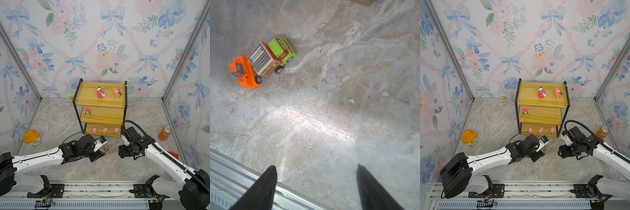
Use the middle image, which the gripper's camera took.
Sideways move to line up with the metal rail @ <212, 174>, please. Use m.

Left 0.237 m.

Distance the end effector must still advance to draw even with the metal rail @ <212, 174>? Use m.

0.115 m.

